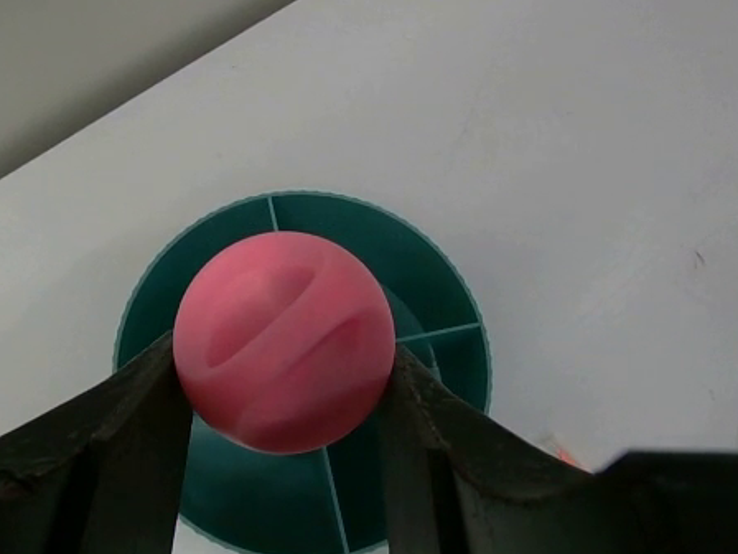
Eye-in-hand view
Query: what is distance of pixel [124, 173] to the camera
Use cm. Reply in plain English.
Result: The camera is 37.4 cm from pixel [124, 173].
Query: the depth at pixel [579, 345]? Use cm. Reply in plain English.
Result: It's roughly 37.3 cm from the lens.
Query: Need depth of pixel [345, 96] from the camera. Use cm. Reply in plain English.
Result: Pixel [345, 96] sits about 41.5 cm away.
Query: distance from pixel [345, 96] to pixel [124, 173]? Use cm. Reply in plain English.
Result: That's roughly 14.6 cm.
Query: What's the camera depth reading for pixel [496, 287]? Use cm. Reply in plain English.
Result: Close to 37.9 cm.
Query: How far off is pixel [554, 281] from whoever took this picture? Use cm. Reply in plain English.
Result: 38.5 cm or so.
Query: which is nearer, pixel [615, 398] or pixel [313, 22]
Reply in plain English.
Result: The nearer one is pixel [615, 398].
